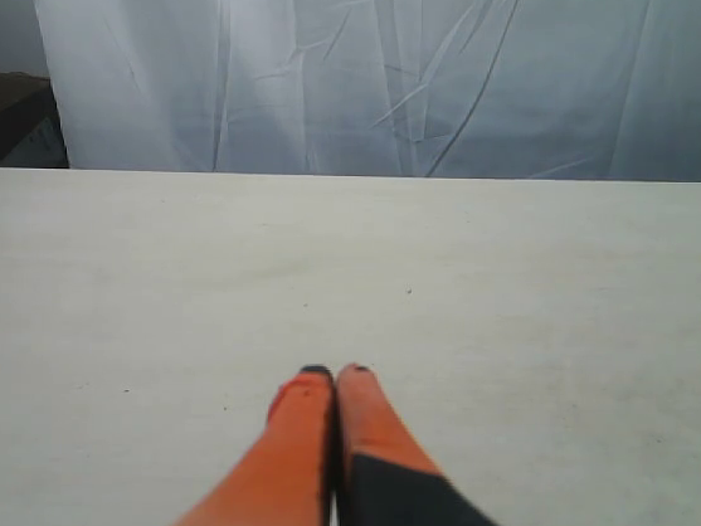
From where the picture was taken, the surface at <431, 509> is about 7.3 cm away.
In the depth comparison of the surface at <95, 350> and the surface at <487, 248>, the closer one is the surface at <95, 350>.
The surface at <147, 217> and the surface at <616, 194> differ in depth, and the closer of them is the surface at <147, 217>.
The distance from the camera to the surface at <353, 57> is 75.2 cm.
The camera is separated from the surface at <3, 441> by 34.6 cm.
